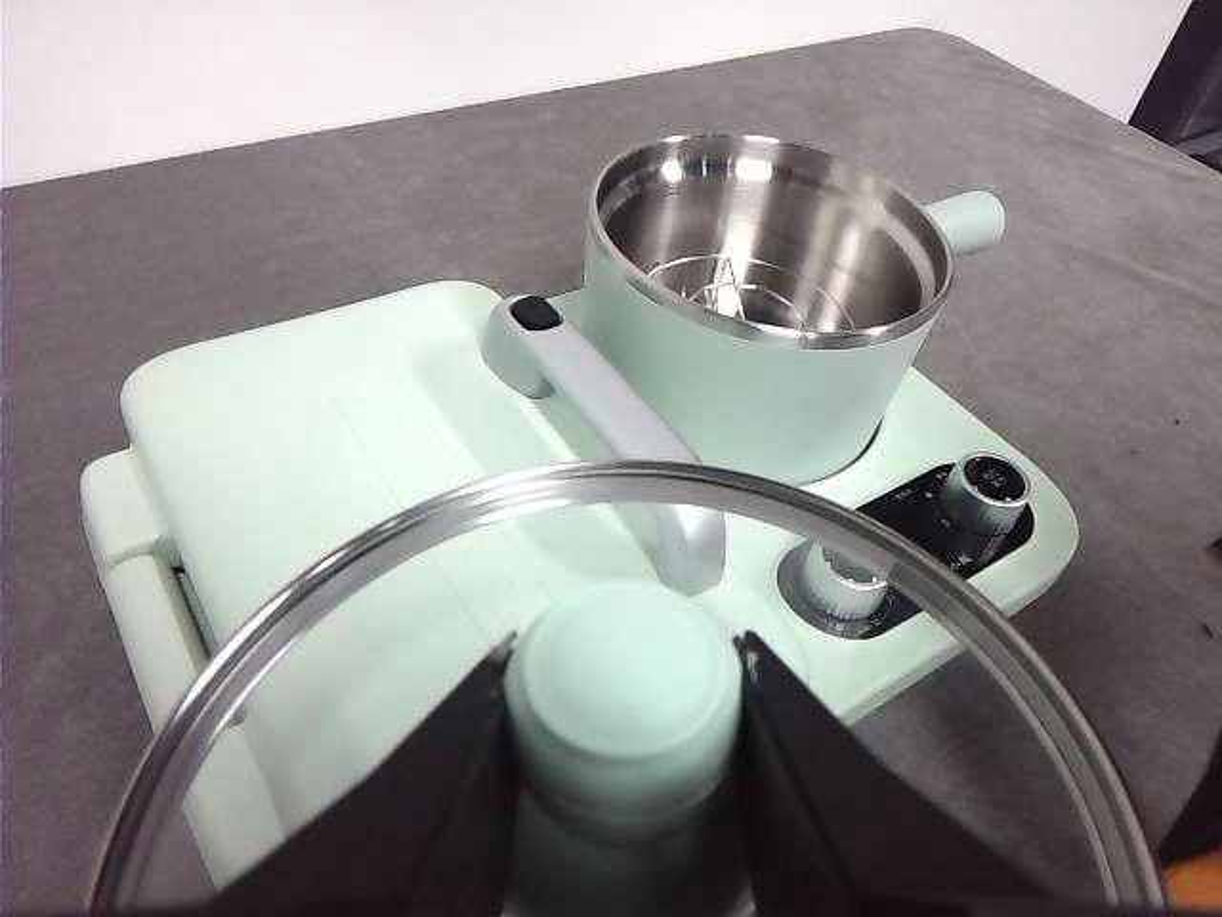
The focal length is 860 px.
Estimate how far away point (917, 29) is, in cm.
96.0
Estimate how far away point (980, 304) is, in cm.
60.7
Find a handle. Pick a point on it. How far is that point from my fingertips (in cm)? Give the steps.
Where the fingertips would meet: pixel (632, 667), depth ≈ 12.3 cm
Handle: pixel (969, 218), depth ≈ 44.5 cm
Forward = object depth - fingertip depth = 44.5 - 12.3 = 32.2 cm
Right of the fingertips ≈ 17.4 cm
Down from the fingertips ≈ -15.3 cm
Straight-line distance = √(forward² + right² + down²) = √(32.2² + 17.4² + (-15.3)²) = 39.7 cm
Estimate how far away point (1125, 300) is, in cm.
63.2
